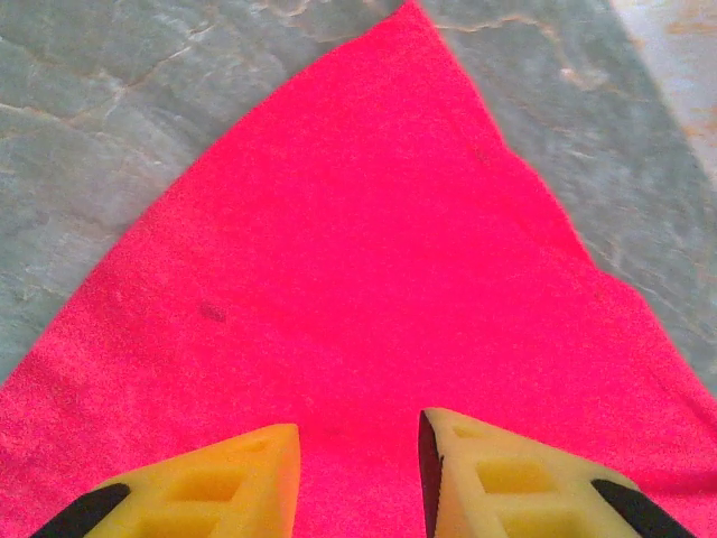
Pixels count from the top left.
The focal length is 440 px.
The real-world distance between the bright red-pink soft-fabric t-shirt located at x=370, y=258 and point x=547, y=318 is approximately 0.113 m.
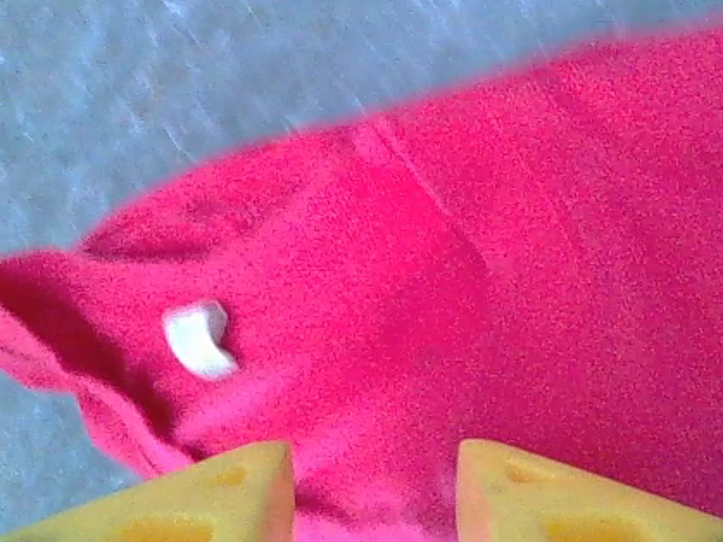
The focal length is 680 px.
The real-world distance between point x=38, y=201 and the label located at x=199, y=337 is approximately 0.190 m.
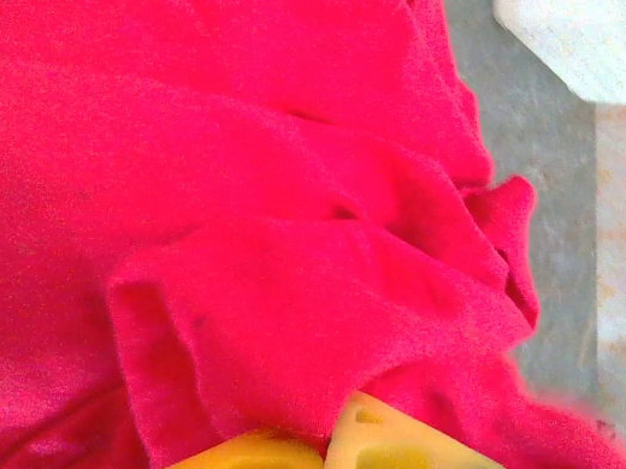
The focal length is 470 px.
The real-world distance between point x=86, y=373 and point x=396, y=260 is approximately 0.116 m.
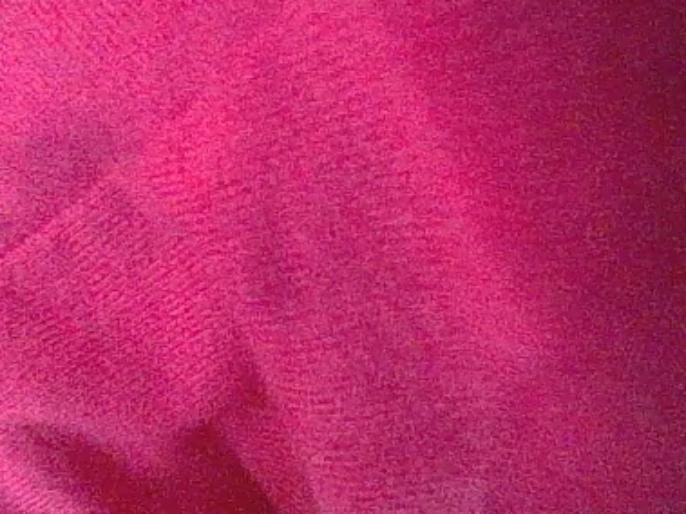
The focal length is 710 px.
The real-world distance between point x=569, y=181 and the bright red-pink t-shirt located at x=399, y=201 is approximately 0.014 m.
